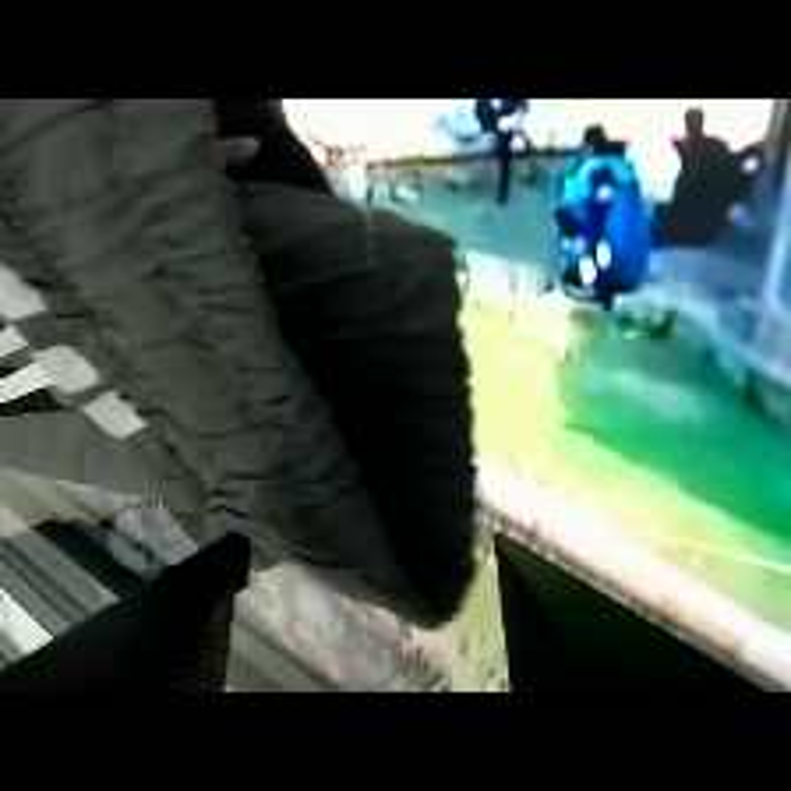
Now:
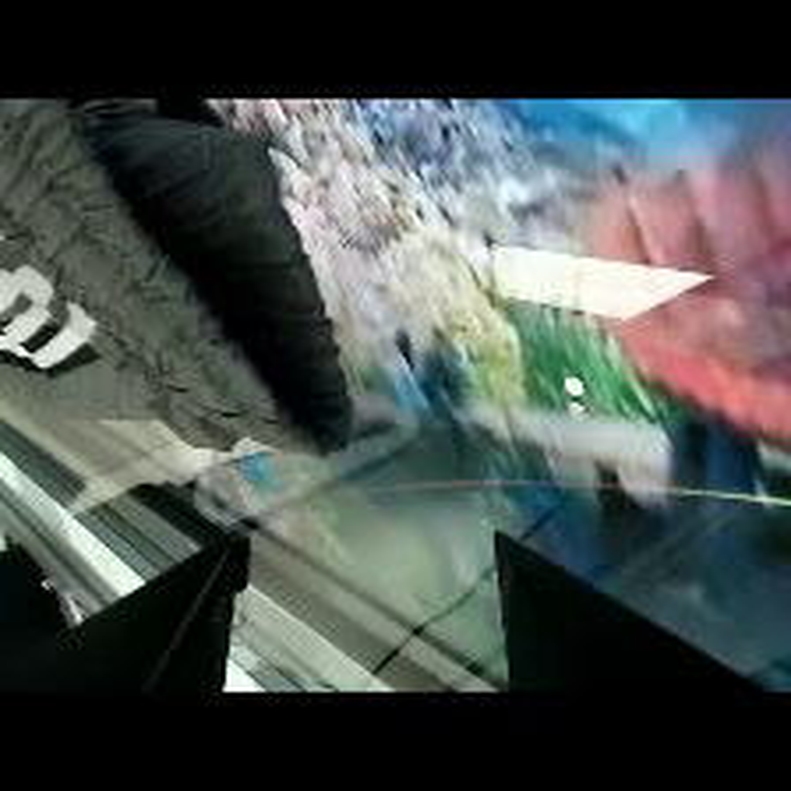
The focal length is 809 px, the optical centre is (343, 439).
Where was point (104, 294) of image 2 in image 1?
[185, 406]
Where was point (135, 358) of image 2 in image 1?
[185, 468]
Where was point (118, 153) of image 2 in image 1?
[249, 240]
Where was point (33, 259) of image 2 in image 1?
[87, 344]
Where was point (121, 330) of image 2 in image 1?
[184, 441]
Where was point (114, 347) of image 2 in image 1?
[158, 452]
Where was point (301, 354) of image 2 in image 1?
[436, 507]
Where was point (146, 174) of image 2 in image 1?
[281, 271]
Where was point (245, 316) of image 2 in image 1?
[377, 456]
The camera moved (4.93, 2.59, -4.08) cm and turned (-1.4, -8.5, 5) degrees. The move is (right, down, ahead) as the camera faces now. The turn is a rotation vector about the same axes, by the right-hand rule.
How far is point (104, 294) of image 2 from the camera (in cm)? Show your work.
Same point in image 1: (185, 406)
Lens distortion: small
With the camera's turn undone = (185, 406) rotated by (1.4, 8.5, -5) degrees = (304, 395)
Shift in x = 304 - 104 = 200 px
Pixels from centre = 304 - 343 = -39 px
Depth = (focal length * move right - pixels from centre * move ahead) / shift = (809 * 4.93 - (-39) * (-4.08)) / 200 = (3988.37 - 159.12) / 200 = 3829.25 / 200 = 19.1 cm
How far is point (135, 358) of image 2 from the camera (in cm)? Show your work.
Same point in image 1: (185, 468)
Lens distortion: small
With the camera's turn undone = (185, 468) rotated by (1.4, 8.5, -5) degrees = (309, 456)
Shift in x = 309 - 135 = 174 px
Pixels from centre = 309 - 343 = -34 px
Depth = (focal length * move right - pixels from centre * move ahead) / shift = (809 * 4.93 - (-34) * (-4.08)) / 174 = (3988.37 - 138.72) / 174 = 3849.65 / 174 = 22.1 cm
